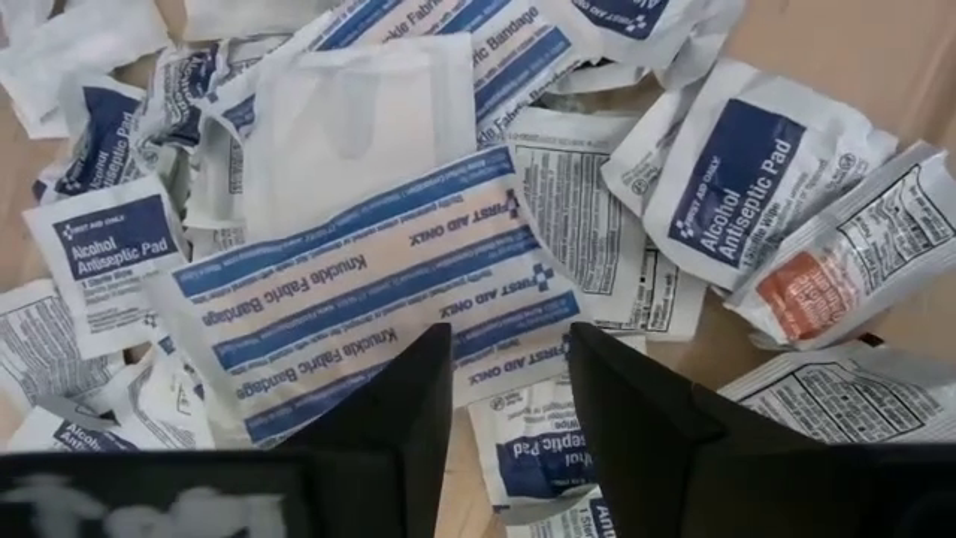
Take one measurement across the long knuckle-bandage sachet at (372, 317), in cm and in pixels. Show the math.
True size ≈ 8.5 cm
Edge pixels: (207, 381), (548, 251)
Size in pixels = √((548 - 207)² + (381 - 251)²) = 365 px
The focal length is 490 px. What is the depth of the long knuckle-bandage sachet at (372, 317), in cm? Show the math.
Distance from the camera = focal length × true size / size in pixels = 490 × 8.5 / 365 = 11.4 cm
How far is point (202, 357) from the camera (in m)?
0.114
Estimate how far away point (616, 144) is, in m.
0.118
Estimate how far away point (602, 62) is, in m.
0.116
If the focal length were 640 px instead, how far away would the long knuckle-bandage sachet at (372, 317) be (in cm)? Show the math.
Distance from the camera = focal length × true size / size in pixels = 640 × 8.5 / 365 = 14.9 cm
